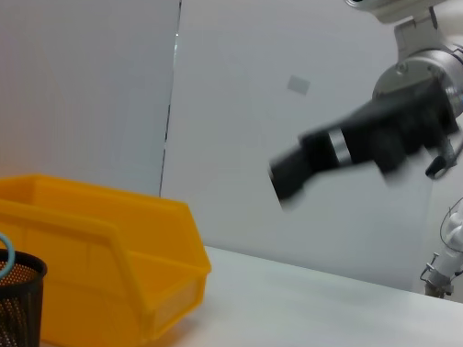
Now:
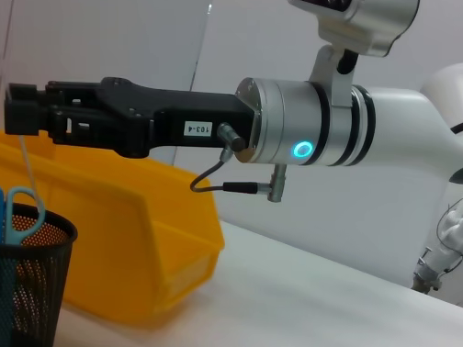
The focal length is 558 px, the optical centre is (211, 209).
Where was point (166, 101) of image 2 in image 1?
moved
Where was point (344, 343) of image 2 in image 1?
out of view
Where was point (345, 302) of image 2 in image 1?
[345, 312]
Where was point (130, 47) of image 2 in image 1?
[99, 86]
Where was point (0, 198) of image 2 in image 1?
out of view
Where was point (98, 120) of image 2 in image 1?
moved
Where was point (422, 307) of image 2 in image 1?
[425, 308]
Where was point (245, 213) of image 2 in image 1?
[237, 237]
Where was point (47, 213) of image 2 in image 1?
[17, 254]
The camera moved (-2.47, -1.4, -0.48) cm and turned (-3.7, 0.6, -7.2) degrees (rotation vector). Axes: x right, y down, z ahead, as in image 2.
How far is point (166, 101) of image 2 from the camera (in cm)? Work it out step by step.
Match in image 1: it moved, so can't triangulate
Depth by eye ≈ 37.9 cm
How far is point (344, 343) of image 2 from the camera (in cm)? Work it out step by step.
Match in image 1: out of view, so can't triangulate
Depth by eye ≈ 56.3 cm
